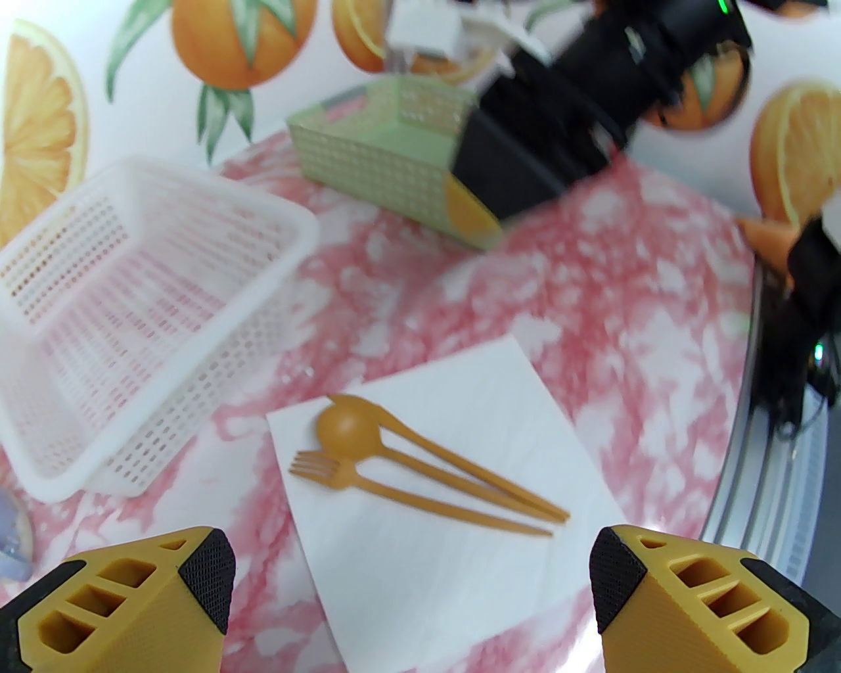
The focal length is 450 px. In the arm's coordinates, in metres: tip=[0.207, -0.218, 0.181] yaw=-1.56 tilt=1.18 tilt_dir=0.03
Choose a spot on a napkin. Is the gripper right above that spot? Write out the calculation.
Napkin: pixel (410, 585)
Going straight down, the gripper lands at: (405, 609)
Offset right in the image ≈ 0.003 m
Offset up in the image ≈ 0.016 m
Image right, in the arm's axes = (cos(yaw), sin(yaw)) = (cos(-1.56), sin(-1.56)) = (0.011, -1.000)
Image up, in the arm's axes = (-sin(yaw), cos(yaw)) = (1.000, 0.011)
Move = offset right × image right + offset up × image up = 0.003 × (0.011, -1.000) + 0.016 × (1.000, 0.011) = (0.016, -0.003) m
Goal = tip + move = (0.207, -0.218) + (0.016, -0.003) = (0.223, -0.221) m
Length of the move = √(0.016² + (-0.003)²) = 0.016 m
Lined up (within 0.02 m)? 0.016 < 0.02, so yes
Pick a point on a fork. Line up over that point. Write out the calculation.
Fork: pixel (334, 473)
Going straight down, the gripper lands at: (405, 609)
Offset right in the image ≈ -0.043 m
Offset up in the image ≈ 0.086 m
Image right, in the arm's axes = (cos(yaw), sin(yaw)) = (cos(-1.56), sin(-1.56)) = (0.011, -1.000)
Image up, in the arm's axes = (-sin(yaw), cos(yaw)) = (1.000, 0.011)
Move = offset right × image right + offset up × image up = -0.043 × (0.011, -1.000) + 0.086 × (1.000, 0.011) = (0.086, 0.044) m
Goal = tip + move = (0.207, -0.218) + (0.086, 0.044) = (0.293, -0.174) m
Length of the move = √(0.086² + 0.044²) = 0.097 m
Lined up already (within 0.02 m)? 0.097 ≥ 0.02, so no
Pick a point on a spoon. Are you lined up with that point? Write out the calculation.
Spoon: pixel (345, 431)
Going straight down, the gripper lands at: (405, 609)
Offset right in the image ≈ -0.036 m
Offset up in the image ≈ 0.113 m
Image right, in the arm's axes = (cos(yaw), sin(yaw)) = (cos(-1.56), sin(-1.56)) = (0.011, -1.000)
Image up, in the arm's axes = (-sin(yaw), cos(yaw)) = (1.000, 0.011)
Move = offset right × image right + offset up × image up = -0.036 × (0.011, -1.000) + 0.113 × (1.000, 0.011) = (0.113, 0.037) m
Goal = tip + move = (0.207, -0.218) + (0.113, 0.037) = (0.320, -0.181) m
Length of the move = √(0.113² + 0.037²) = 0.119 m
Lined up (within 0.02 m)? 0.119 ≥ 0.02, so no
